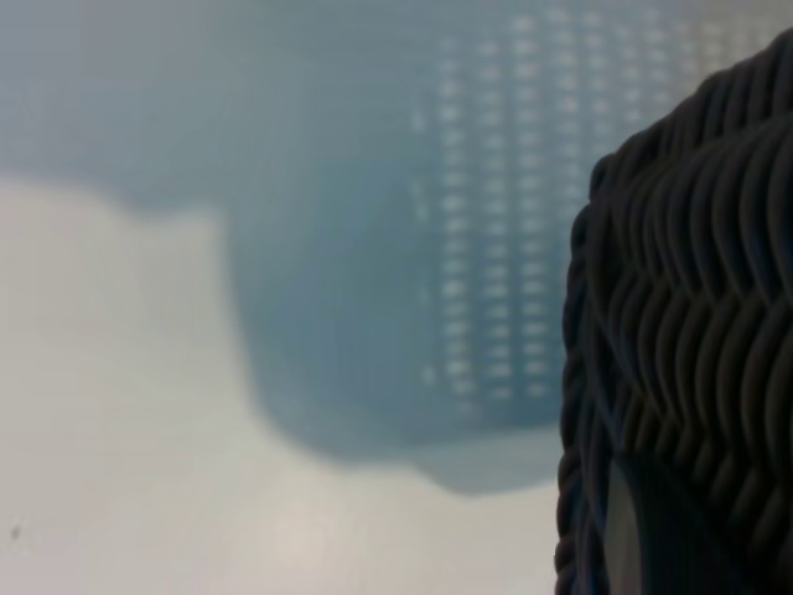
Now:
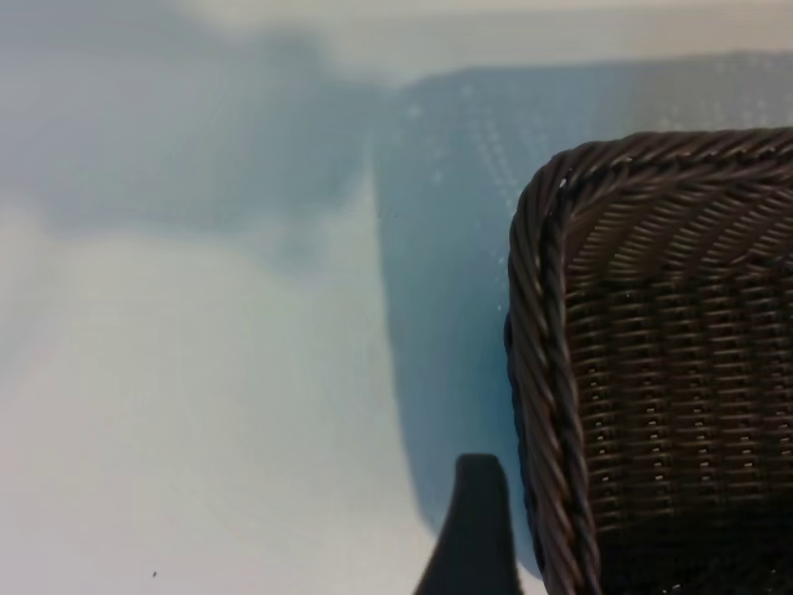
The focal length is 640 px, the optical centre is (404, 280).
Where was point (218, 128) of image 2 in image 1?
out of view
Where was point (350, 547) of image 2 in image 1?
[317, 501]
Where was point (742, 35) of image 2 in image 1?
out of view
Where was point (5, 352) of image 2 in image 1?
out of view
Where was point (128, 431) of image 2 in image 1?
[24, 326]
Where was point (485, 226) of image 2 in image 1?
[542, 114]
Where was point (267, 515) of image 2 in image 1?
[214, 454]
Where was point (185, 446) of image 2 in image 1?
[108, 355]
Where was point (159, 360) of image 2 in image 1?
[78, 229]
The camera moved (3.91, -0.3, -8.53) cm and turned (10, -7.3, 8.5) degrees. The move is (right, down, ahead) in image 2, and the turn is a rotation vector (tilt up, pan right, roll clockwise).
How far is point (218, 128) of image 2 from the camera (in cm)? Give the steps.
Same point in image 1: out of view, so can't triangulate
Depth ≈ 32.3 cm
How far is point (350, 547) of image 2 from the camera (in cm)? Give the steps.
Same point in image 1: (317, 501)
Lens distortion: small
With the camera's turn undone = (317, 501) rotated by (-10, 7.3, -8.5) degrees = (440, 639)
Disparity in y = 639 - 547 = 92 px
Pixels from centre = 639 - 280 = 359 px
Depth = (focal length * move down - pixels from centre * move ahead) / disparity = (640 * (-0.3) - 359 * (-8.53)) / 92 = (-192 - (-3062.27)) / 92 = 2870.27 / 92 = 31.2 cm
